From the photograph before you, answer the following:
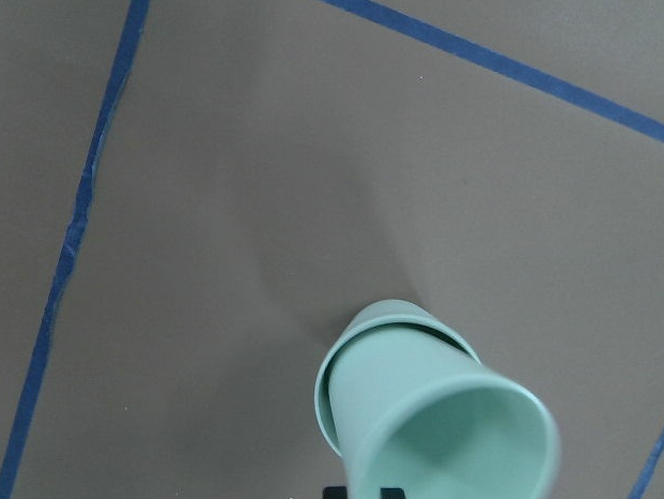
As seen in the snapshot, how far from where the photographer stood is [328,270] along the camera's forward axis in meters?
0.30

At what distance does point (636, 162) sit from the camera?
0.30 metres

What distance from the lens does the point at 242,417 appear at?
308 mm

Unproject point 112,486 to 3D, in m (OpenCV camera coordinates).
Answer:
(-0.138, 0.149, 0.311)

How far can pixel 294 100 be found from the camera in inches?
10.87

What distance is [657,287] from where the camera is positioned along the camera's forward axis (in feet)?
1.03

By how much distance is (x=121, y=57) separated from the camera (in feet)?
0.87

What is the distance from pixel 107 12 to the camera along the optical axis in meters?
0.26

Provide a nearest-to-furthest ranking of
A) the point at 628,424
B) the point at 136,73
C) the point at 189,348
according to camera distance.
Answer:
the point at 136,73 < the point at 189,348 < the point at 628,424

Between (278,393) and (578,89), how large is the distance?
0.25 m

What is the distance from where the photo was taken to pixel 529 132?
288 mm

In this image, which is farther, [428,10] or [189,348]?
[189,348]

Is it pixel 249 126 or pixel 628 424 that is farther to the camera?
pixel 628 424

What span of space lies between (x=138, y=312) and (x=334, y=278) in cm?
11.7

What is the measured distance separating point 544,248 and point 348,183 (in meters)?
0.13

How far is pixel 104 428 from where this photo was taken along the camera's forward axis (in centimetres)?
30.4

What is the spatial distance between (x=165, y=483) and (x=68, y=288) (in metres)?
0.14

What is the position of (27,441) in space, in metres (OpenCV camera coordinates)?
(-0.187, 0.118, 0.301)

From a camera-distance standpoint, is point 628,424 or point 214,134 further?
point 628,424

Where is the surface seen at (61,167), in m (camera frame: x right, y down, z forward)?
(-0.150, -0.045, 0.275)

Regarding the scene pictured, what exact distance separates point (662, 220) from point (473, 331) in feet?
0.44

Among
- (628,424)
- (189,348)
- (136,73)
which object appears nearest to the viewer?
(136,73)

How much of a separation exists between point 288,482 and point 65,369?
15.4 centimetres
